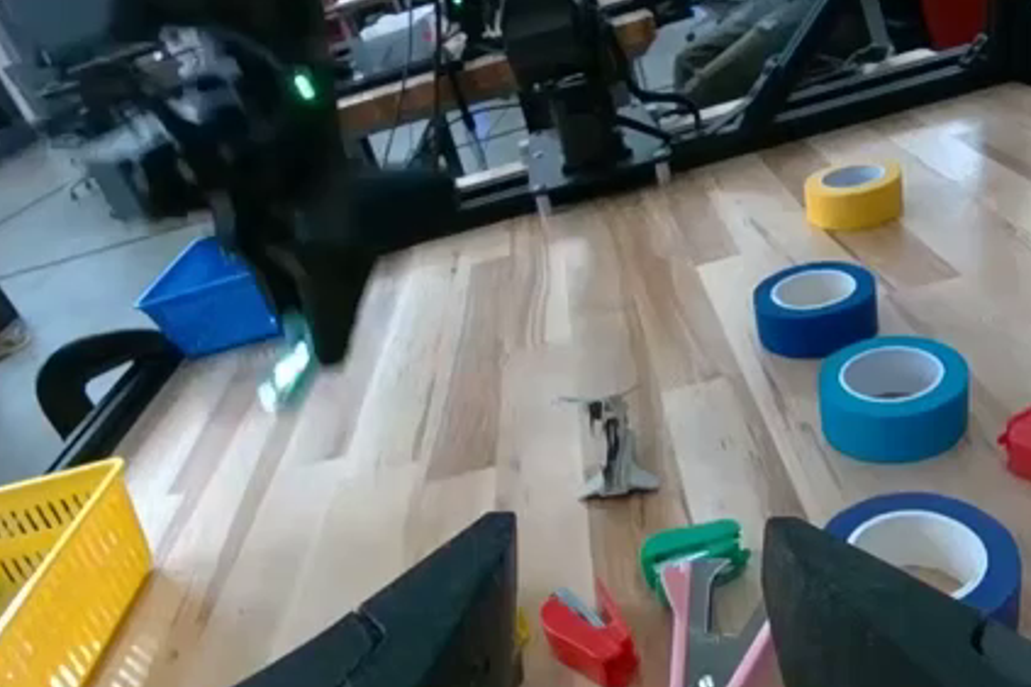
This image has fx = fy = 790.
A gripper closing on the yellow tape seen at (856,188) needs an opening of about 0.059m.
